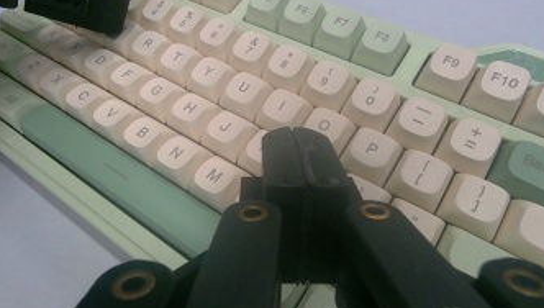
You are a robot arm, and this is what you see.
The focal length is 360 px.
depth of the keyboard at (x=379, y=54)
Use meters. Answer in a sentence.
The keyboard at (x=379, y=54) has a depth from the camera of 0.144 meters.

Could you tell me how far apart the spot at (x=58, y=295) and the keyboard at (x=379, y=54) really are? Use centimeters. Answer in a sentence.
In the real scene, the spot at (x=58, y=295) and the keyboard at (x=379, y=54) are separated by 16.2 centimeters, point to point.

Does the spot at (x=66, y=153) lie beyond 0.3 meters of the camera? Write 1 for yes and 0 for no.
0

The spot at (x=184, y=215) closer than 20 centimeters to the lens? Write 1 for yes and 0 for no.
1

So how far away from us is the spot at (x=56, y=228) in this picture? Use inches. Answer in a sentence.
Relative to the camera, the spot at (x=56, y=228) sits at a depth of 6.1 inches.

